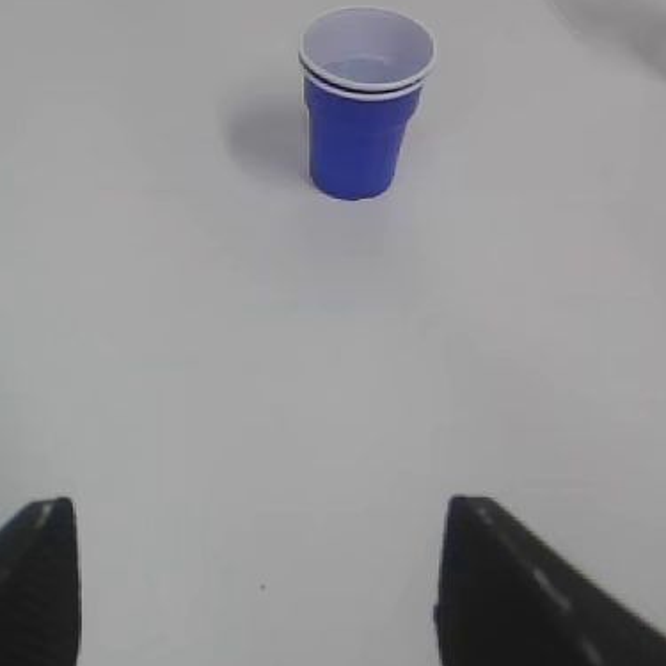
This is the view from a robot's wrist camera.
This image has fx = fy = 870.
Query: Relative to the gripper, is the cup on the left? Yes or no?
Result: No
Query: Is the cup still farther away than 60 cm along the line the tool tip is pointing? Yes or no?
Result: No
